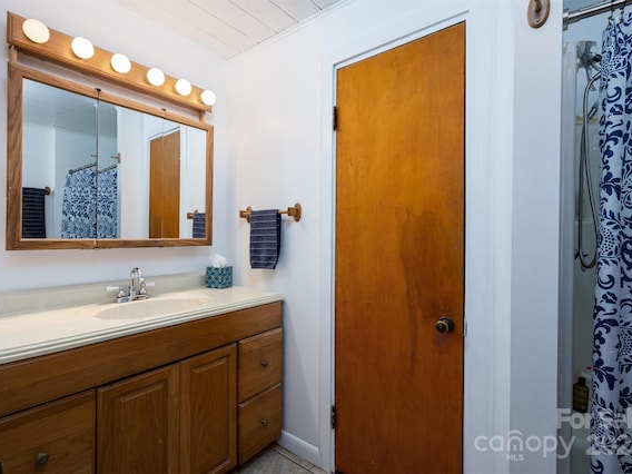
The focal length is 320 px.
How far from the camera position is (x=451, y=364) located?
127cm

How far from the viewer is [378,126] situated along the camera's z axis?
4.84 feet

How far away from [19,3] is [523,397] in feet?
8.16

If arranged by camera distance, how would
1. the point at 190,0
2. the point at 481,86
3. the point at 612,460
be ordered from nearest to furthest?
the point at 612,460, the point at 481,86, the point at 190,0

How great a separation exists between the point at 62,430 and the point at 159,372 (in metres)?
0.32

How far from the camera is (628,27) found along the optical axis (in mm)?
963

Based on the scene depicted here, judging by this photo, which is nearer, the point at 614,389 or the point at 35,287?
the point at 614,389

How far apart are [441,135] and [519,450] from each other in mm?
1160

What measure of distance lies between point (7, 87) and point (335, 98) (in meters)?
1.42

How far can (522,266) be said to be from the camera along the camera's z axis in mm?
1037

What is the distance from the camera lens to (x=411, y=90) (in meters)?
1.38

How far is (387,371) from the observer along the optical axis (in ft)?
4.76

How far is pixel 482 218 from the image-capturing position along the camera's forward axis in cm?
120

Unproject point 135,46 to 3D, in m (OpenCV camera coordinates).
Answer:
(-0.98, -1.03, 1.71)

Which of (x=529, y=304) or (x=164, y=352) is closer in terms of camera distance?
(x=529, y=304)

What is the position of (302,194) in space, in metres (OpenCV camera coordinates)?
(-0.08, -0.24, 1.77)

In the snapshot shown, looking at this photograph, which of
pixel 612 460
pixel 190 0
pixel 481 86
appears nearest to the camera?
pixel 612 460

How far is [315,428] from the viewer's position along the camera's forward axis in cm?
170

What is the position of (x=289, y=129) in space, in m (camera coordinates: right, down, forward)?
(-0.15, -0.62, 1.82)

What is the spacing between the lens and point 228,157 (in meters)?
2.17

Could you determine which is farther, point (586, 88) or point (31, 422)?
point (586, 88)

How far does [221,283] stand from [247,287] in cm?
17

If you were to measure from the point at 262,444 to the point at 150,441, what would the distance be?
0.65 meters
